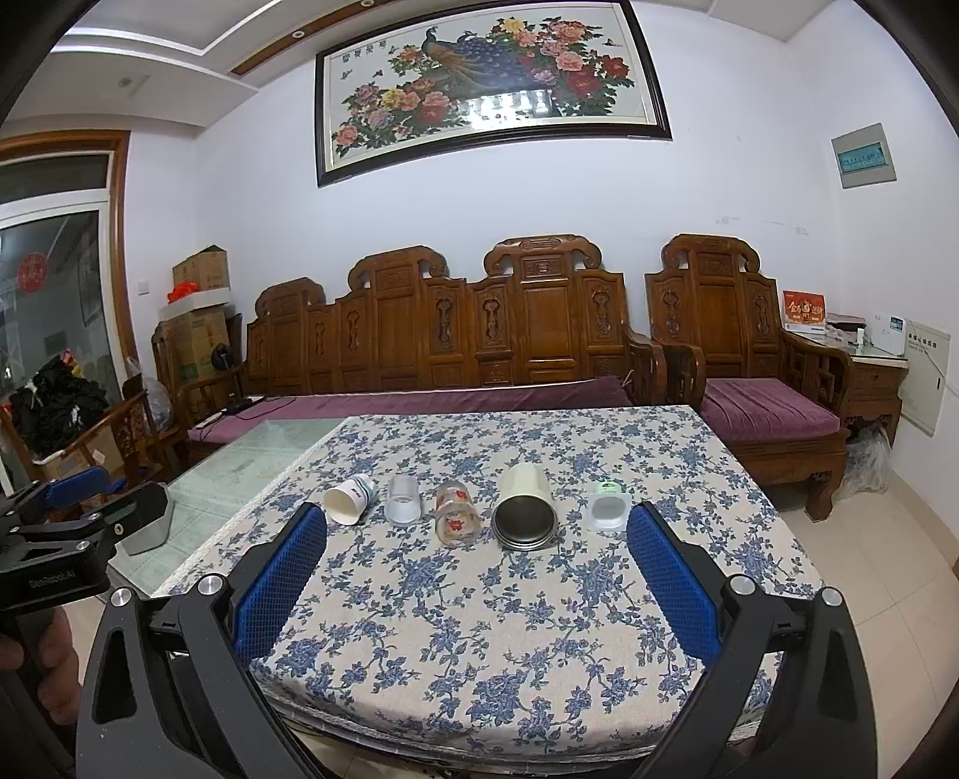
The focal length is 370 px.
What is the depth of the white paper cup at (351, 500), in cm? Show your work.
Physical size ≈ 6.3 cm
Edge pixels: (341, 482), (360, 516)
Size in pixels = √((360 - 341)² + (516 - 482)²) = 39 px
Distance from the camera = focal length · physical size / size in pixels = 370 · 6.3 / 39 = 59.8 cm
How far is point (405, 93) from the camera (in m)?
1.373
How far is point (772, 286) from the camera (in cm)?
126.5
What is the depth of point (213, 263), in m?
1.806
